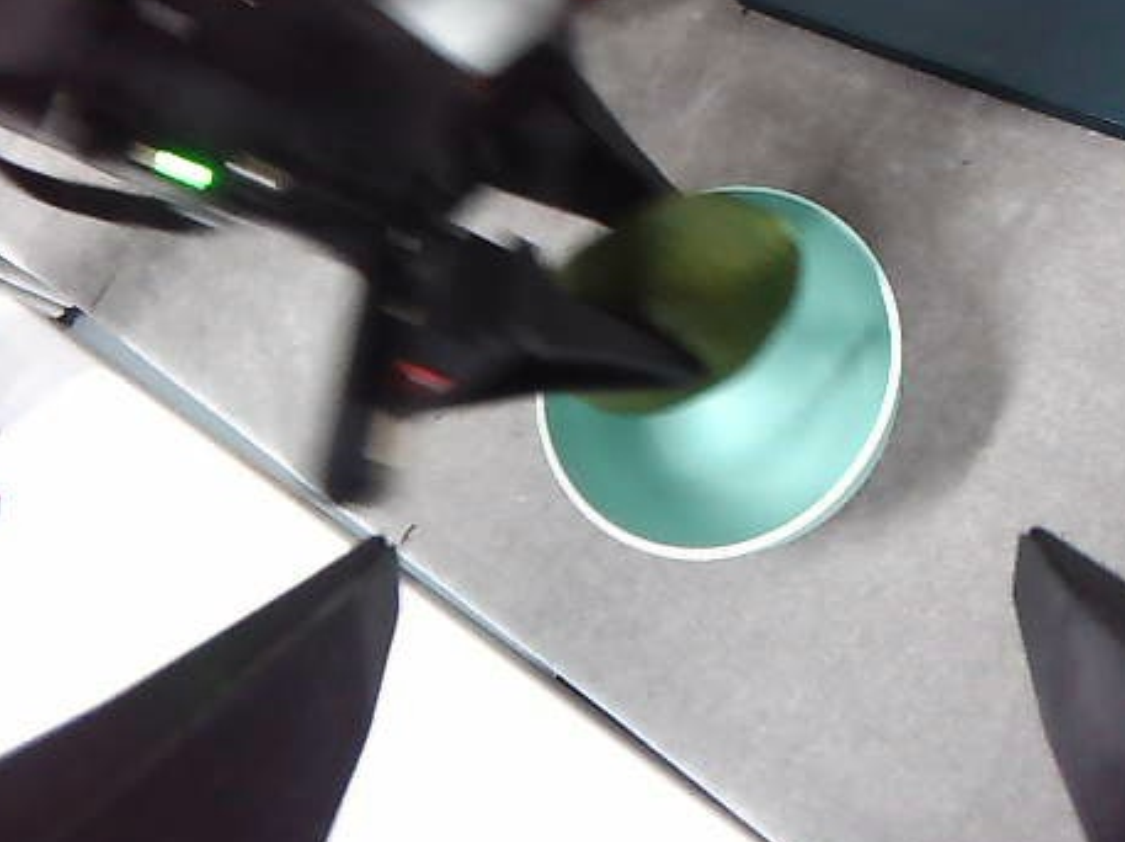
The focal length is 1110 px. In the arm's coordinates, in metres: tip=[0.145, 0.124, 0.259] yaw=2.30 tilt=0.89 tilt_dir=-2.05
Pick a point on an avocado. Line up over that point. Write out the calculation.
Avocado: at (692, 279)
Spot straight below the gripper: (1026, 734)
Gap right in the picture ≈ -0.055 m
Gap up in the picture ≈ 0.100 m
Picture right, in the arm's axes = (cos(yaw), sin(yaw)) = (cos(2.30), sin(2.30)) = (-0.666, 0.746)
Picture up, in the arm's axes = (-sin(yaw), cos(yaw)) = (-0.746, -0.666)
Move = gap right * picture right + gap up * picture up = -0.055 * (-0.666, 0.746) + 0.100 * (-0.746, -0.666) = (-0.038, -0.108) m
New position = tip + move = (0.145, 0.124) + (-0.038, -0.108) = (0.107, 0.016) m
Length of the move = sqrt((-0.038)^2 + (-0.108)^2) = 0.114 m
Lined up before the move (within 0.02 m)? 0.114 >= 0.02, so no
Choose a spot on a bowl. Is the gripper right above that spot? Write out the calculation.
Bowl: at (811, 429)
Spot straight below the gripper: (1026, 734)
Gap right in the picture ≈ -0.059 m
Gap up in the picture ≈ 0.097 m
Picture right, in the arm's axes = (cos(yaw), sin(yaw)) = (cos(2.30), sin(2.30)) = (-0.666, 0.746)
Picture up, in the arm's axes = (-sin(yaw), cos(yaw)) = (-0.746, -0.666)
Move = gap right * picture right + gap up * picture up = -0.059 * (-0.666, 0.746) + 0.097 * (-0.746, -0.666) = (-0.033, -0.109) m
New position = tip + move = (0.145, 0.124) + (-0.033, -0.109) = (0.112, 0.015) m
Length of the move = sqrt((-0.033)^2 + (-0.109)^2) = 0.114 m
Lined up (within 0.02 m)? 0.114 >= 0.02, so no
